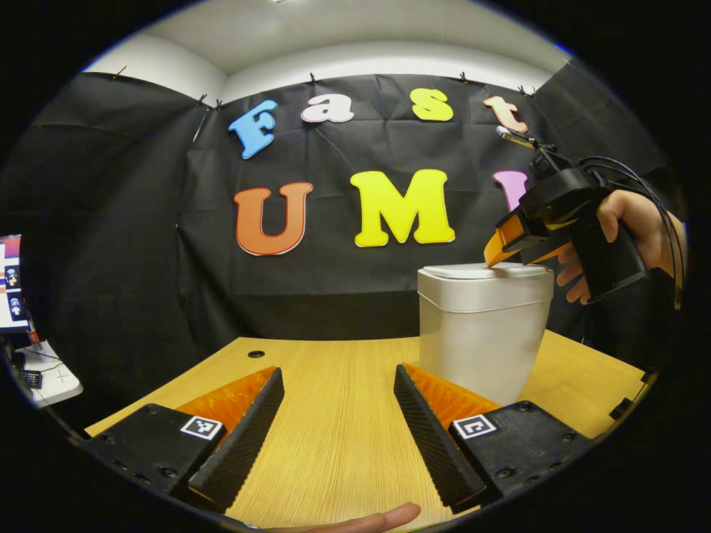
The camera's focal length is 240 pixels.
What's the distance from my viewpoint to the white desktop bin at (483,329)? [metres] 0.262 metres
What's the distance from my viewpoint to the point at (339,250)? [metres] 0.744 metres
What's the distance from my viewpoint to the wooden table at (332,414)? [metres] 0.341 metres
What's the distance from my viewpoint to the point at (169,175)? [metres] 0.607 metres
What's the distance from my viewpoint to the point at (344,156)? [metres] 0.744 metres
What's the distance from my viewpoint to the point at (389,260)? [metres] 0.742 metres
